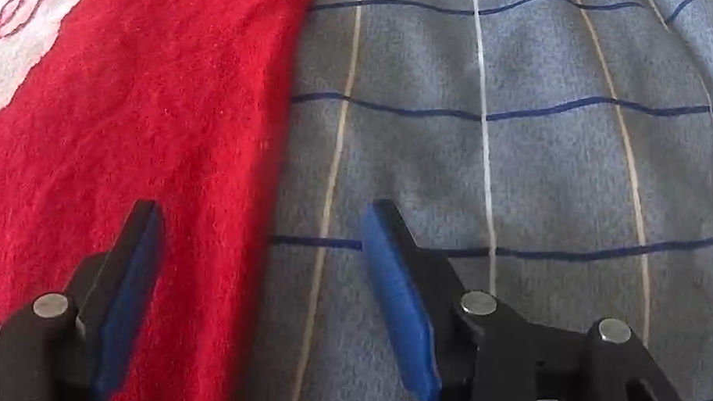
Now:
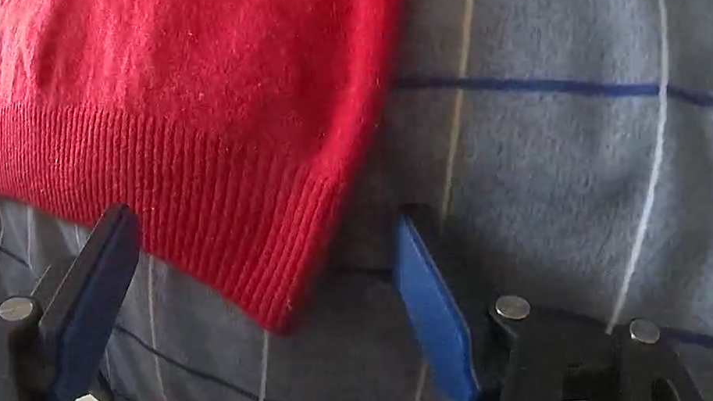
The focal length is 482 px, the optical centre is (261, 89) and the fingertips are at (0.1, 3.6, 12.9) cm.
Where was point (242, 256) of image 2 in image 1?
out of view
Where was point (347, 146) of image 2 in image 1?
out of view
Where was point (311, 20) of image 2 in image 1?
[160, 349]
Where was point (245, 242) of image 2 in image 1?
out of view
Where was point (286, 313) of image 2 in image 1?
out of view
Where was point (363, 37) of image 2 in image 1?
[206, 380]
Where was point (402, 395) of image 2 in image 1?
out of view
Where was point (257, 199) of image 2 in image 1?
out of view
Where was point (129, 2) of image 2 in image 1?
out of view
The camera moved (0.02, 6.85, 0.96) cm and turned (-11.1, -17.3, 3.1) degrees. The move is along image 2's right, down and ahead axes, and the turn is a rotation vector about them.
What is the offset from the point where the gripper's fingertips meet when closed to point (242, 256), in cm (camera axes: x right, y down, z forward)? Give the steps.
Match in image 1: out of view, so can't triangulate
Depth by eye: about 13.3 cm
Right of the camera: about -0.6 cm
Down from the camera: about 4.8 cm
From the fingertips = (right, down, depth) - fingertips = (-0.6, 4.8, 13.3) - (0.1, 3.6, 12.9) = (-0.7, 1.2, 0.4) cm
Between the fingers? maybe
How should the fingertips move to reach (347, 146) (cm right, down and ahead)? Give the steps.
Match in image 1: out of view, so can't triangulate
Depth by eye: about 11.2 cm
Right of the camera = (x - centre x) * depth / focal length = (347 - 261) * 11.2 / 482 = 2.0 cm
Down from the camera = (y - centre y) * depth / focal length = (146 - 89) * 11.2 / 482 = 1.3 cm
From the fingertips = (right, down, depth) - fingertips = (2.0, 1.3, 11.2) - (0.1, 3.6, 12.9) = (1.9, -2.3, -1.7) cm
Between the fingers? no
